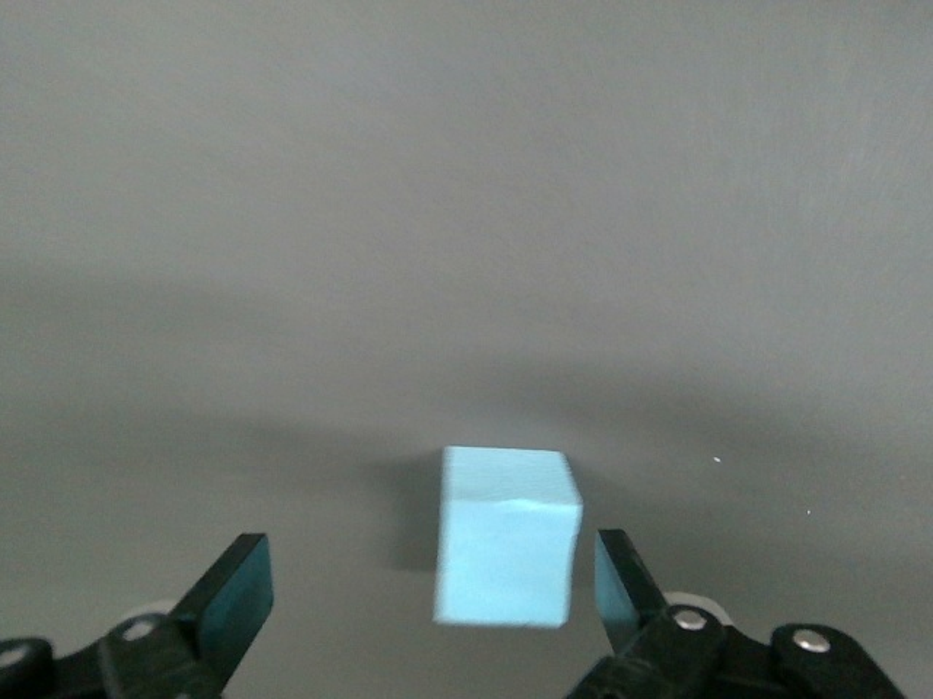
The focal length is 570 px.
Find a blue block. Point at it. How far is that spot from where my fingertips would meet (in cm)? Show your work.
Where the fingertips would meet: pixel (435, 569), depth ≈ 16.4 cm
Blue block: pixel (503, 532), depth ≈ 23.0 cm
Ahead = object depth - fingertip depth = 23.0 - 16.4 = 6.6 cm
Right of the fingertips ≈ 2.4 cm
Down from the fingertips ≈ 1.0 cm
Straight-line distance = √(ahead² + right² + down²) = √(6.6² + 2.4² + 1.0²) = 7.1 cm
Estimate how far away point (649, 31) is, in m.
0.244
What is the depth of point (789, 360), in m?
0.283
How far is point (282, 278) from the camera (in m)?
0.270
